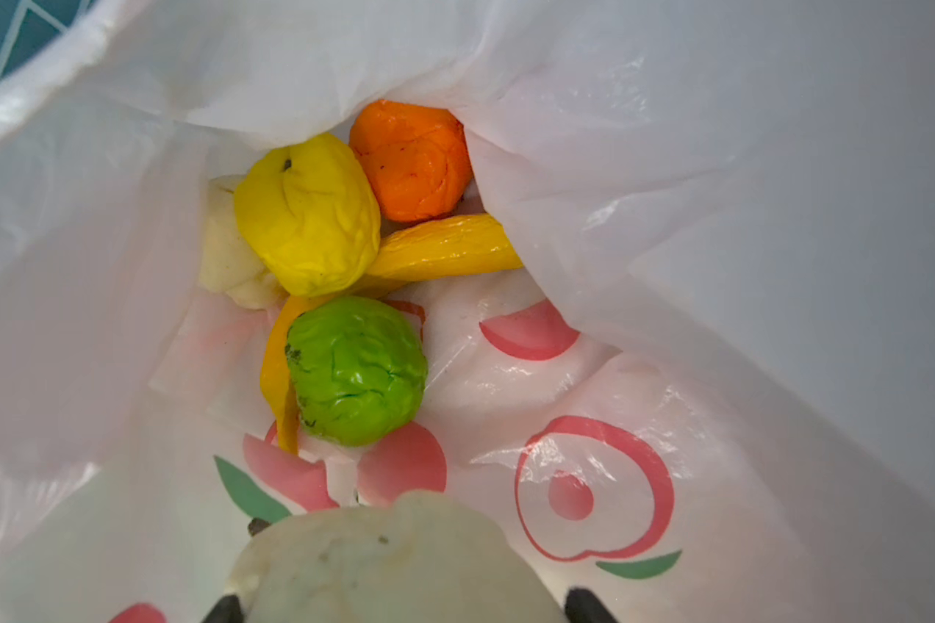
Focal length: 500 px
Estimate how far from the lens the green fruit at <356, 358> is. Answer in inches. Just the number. 9.1
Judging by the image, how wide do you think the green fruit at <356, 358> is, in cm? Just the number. 6.5
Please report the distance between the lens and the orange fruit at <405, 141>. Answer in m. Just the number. 0.241
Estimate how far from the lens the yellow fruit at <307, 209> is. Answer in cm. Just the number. 21.7
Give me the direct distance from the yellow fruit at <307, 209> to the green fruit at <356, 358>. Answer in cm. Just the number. 6.7
